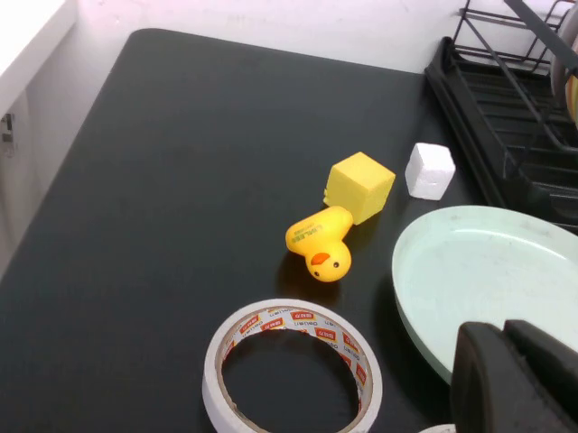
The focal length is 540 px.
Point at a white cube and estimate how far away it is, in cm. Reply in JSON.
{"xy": [430, 170], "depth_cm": 45.3}
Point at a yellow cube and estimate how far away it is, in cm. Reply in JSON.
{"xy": [359, 182], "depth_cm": 40.9}
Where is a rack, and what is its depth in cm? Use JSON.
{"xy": [517, 134], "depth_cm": 57.2}
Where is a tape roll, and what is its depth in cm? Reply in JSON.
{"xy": [269, 315], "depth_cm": 32.6}
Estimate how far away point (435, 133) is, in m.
0.567
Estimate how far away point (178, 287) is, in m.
0.349
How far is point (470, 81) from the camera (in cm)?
66.2
